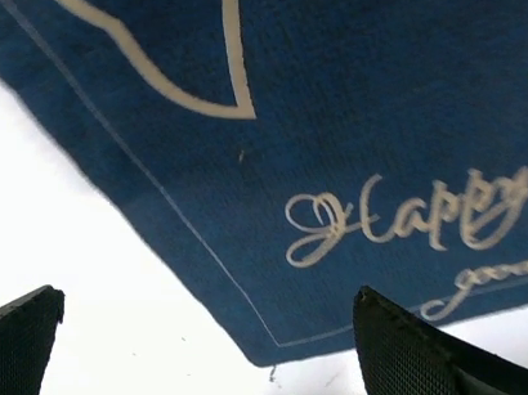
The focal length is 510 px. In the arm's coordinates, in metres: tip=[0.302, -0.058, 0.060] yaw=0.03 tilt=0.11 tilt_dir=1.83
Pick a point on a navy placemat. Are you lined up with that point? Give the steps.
Navy placemat: at (318, 111)
Where the gripper would land: (209, 199)
Gap right in the image ~ 0.033 m
Gap up in the image ~ 0.038 m
Image right, in the arm's axes = (cos(yaw), sin(yaw)) = (cos(0.03), sin(0.03)) = (1.000, 0.030)
Image up, in the arm's axes = (-sin(yaw), cos(yaw)) = (-0.030, 1.000)
Move = gap right * image right + gap up * image up = 0.033 * (1.000, 0.030) + 0.038 * (-0.030, 1.000) = (0.032, 0.039) m
New position = tip + move = (0.302, -0.058) + (0.032, 0.039) = (0.334, -0.019) m
Distance to move = sqrt(0.032**2 + 0.039**2) = 0.050 m
Lined up (within 0.02 m)? 0.050 >= 0.02, so no
